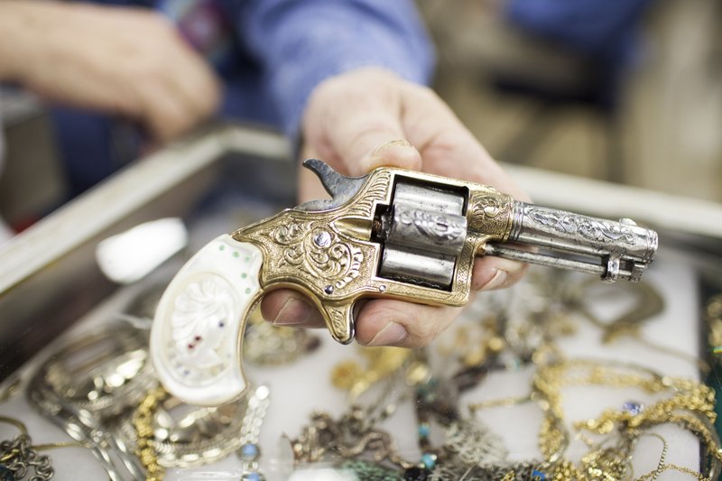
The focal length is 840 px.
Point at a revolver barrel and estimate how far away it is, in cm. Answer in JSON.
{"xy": [578, 243], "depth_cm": 24.3}
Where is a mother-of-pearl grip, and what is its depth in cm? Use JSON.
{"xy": [207, 322], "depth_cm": 23.5}
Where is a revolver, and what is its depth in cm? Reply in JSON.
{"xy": [367, 263], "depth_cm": 24.4}
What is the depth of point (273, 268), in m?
0.24
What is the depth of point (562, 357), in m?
0.29
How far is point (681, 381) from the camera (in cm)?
27.0
